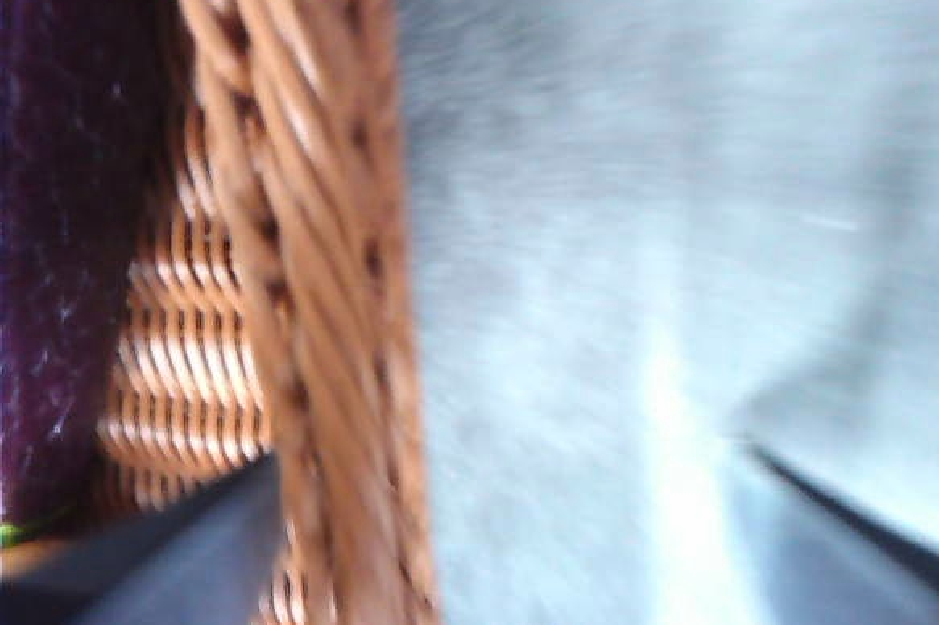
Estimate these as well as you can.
Operator: Suppose a half-photo thumbnail must exclude the dark purple eggplant seen at (81, 74). Which half, right or left, should it show?
Robot: right
Operator: If arms enter from the left and right edges of the photo and the nearer arm always does the grasp, should the left arm take the brown wicker basket seen at (266, 337)?
Robot: yes
